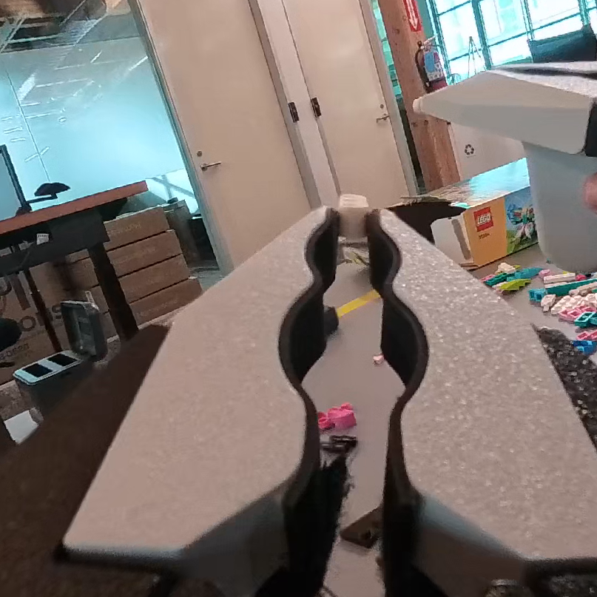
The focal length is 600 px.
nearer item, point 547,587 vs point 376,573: point 547,587
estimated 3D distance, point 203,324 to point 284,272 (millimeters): 19
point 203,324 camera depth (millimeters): 98
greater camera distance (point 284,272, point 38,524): point 284,272
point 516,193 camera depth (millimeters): 574
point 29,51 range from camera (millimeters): 3739
